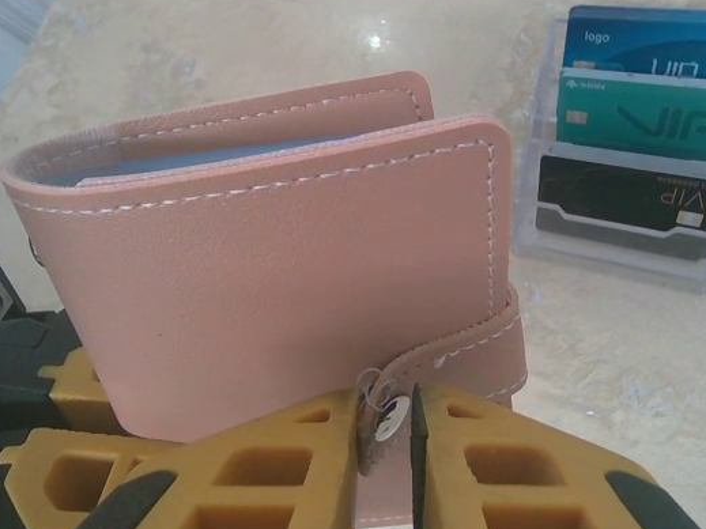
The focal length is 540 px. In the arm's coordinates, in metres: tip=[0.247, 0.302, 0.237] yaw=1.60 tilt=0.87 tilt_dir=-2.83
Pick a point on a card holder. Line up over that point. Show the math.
Card holder: pixel (282, 263)
Where the gripper would land: (391, 411)
Offset right in the picture ≈ -0.008 m
Offset up in the picture ≈ 0.021 m
Picture right, in the arm's axes = (cos(yaw), sin(yaw)) = (cos(1.60), sin(1.60)) = (-0.029, 1.000)
Picture up, in the arm's axes = (-sin(yaw), cos(yaw)) = (-1.000, -0.029)
Move = offset right × picture right + offset up × picture up = -0.008 × (-0.029, 1.000) + 0.021 × (-1.000, -0.029) = (-0.021, -0.009) m
Target = tip + move = (0.247, 0.302) + (-0.021, -0.009) = (0.226, 0.293) m
Distance to move = √((-0.021)² + (-0.009)²) = 0.023 m
Lined up already (within 0.02 m)? 0.023 ≥ 0.02, so no
